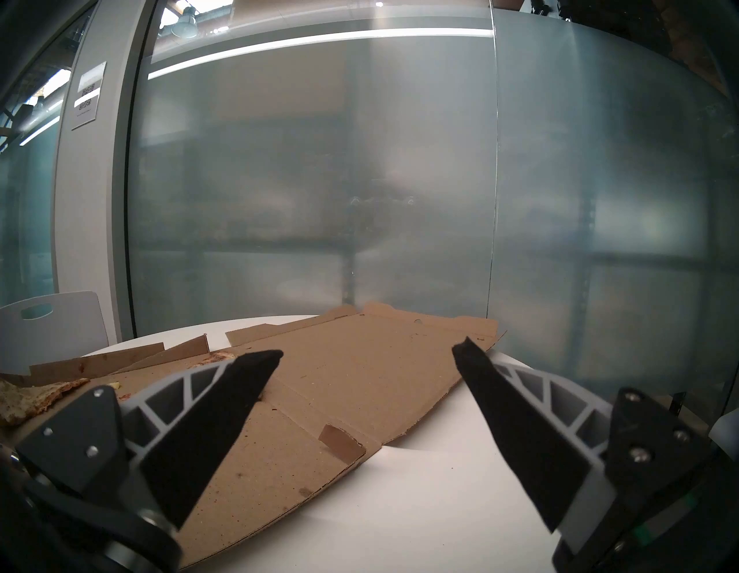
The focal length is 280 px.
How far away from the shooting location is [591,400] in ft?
0.212

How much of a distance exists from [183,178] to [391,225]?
77.1 cm

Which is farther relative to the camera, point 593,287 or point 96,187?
point 96,187

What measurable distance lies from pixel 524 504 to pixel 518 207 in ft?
2.531

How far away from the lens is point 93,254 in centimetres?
96.6

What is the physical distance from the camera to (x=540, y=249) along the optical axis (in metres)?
0.793

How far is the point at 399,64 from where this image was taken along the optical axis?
785 mm

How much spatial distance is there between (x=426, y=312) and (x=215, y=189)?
82.8 centimetres

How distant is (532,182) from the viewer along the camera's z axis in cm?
77.0

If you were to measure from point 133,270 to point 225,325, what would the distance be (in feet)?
2.254

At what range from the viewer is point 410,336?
647 millimetres

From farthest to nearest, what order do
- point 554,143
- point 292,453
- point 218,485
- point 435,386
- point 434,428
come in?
1. point 554,143
2. point 435,386
3. point 434,428
4. point 292,453
5. point 218,485

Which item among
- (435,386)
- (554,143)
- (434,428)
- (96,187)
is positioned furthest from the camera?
(96,187)

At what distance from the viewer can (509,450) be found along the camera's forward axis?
7.6 cm

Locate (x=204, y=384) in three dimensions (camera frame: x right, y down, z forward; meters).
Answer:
(-0.043, 0.028, 0.071)

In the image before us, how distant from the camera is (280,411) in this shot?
36.2 cm

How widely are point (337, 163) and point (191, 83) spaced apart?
659mm

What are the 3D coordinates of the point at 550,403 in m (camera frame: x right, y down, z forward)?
(0.050, 0.033, 0.070)

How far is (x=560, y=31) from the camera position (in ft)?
2.230

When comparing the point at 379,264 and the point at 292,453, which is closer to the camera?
the point at 292,453

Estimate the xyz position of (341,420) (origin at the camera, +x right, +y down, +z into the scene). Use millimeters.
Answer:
(-31, 178, 346)

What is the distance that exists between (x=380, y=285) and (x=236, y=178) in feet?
1.982

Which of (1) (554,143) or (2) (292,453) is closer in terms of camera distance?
(2) (292,453)
